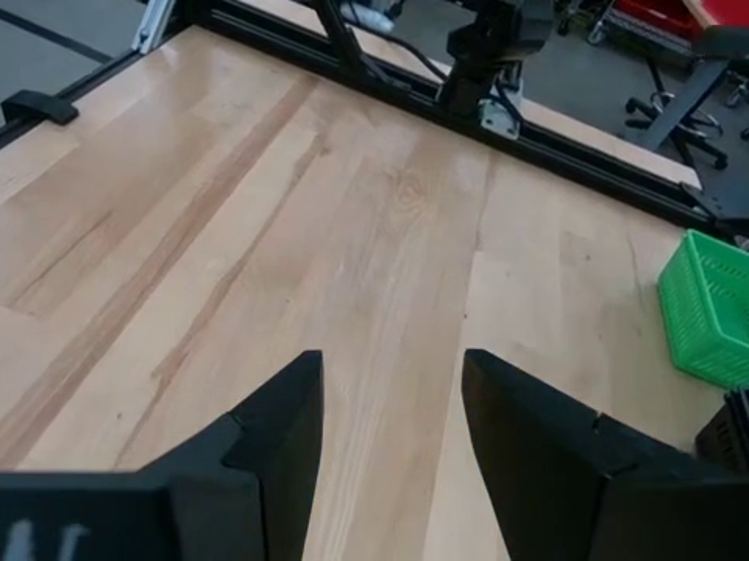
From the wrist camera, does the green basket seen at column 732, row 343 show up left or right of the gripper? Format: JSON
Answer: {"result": "right"}
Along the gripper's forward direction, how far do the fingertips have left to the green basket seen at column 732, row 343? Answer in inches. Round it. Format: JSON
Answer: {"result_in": 11}
